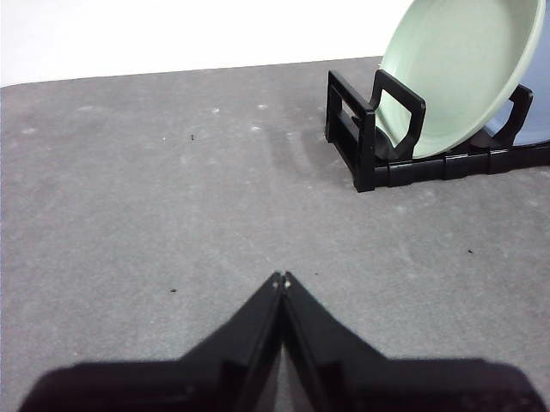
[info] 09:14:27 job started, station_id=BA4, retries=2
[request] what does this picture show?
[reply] a black rack holding a pale green plate and a light blue one sits on a speckled grey surface, with dark gripper fingers at the bottom of the view.
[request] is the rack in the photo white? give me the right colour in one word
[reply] black
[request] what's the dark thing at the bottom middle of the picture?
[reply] it looks like the robot's gripper.
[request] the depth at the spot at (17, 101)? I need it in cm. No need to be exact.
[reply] 58
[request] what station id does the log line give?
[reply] the station id is BA4.
